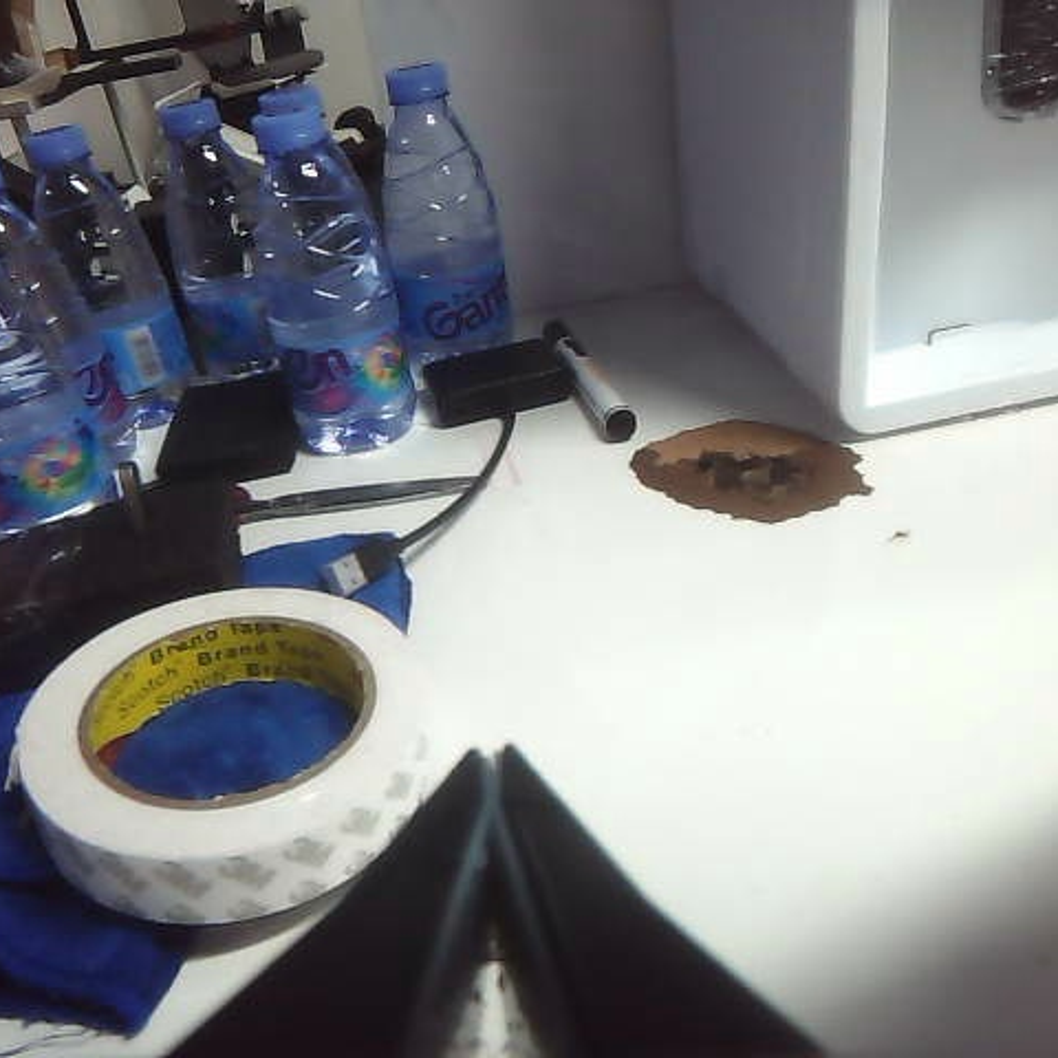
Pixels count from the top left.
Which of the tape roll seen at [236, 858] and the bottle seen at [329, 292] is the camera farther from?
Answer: The bottle
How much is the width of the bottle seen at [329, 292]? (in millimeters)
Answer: 60 mm
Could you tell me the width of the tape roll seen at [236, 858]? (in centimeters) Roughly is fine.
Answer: 11 cm
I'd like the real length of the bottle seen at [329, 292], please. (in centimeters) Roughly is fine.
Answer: 16 cm
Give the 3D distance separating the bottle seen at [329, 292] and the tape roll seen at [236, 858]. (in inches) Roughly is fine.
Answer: 12 in
